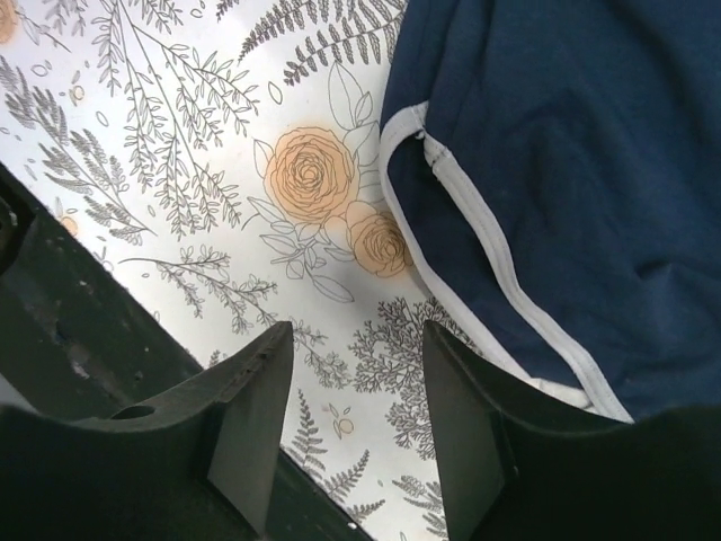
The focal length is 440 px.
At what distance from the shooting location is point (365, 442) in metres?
0.210

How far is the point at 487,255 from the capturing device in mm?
163

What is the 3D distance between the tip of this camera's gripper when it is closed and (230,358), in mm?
52

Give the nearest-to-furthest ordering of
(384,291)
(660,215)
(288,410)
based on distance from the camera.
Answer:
1. (660,215)
2. (384,291)
3. (288,410)

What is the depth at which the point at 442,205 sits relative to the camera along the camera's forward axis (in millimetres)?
166

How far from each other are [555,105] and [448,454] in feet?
0.371

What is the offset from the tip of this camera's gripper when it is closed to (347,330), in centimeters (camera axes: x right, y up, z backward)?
(-0.5, -0.5, -4.8)

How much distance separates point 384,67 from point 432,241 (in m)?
0.067

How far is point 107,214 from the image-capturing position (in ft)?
0.715

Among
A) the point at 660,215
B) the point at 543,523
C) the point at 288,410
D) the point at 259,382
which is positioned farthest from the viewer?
the point at 288,410

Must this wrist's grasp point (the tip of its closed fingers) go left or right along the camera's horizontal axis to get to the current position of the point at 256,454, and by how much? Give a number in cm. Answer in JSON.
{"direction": "left", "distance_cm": 2.2}

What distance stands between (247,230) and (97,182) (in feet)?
0.275

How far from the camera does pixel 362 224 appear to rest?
7.17 inches

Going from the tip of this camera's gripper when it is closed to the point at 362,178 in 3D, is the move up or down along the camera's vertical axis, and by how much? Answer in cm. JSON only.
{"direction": "up", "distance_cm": 5.8}

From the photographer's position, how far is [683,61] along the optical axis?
0.428 feet

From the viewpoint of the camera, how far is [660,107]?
135mm

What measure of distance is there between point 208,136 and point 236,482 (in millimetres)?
152

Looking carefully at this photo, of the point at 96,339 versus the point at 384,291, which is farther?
the point at 96,339

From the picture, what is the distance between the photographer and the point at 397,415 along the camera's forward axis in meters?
0.201

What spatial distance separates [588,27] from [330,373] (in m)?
0.164

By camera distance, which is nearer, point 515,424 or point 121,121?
point 515,424

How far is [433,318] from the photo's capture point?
18.4cm

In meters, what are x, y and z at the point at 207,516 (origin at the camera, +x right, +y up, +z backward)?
(-0.025, -0.039, -0.071)

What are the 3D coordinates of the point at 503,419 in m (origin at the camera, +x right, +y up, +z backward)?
(0.023, -0.023, -0.070)

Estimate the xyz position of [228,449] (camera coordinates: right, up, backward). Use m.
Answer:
(-0.024, -0.031, -0.080)

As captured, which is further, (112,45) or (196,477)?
(112,45)

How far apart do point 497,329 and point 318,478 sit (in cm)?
12.3
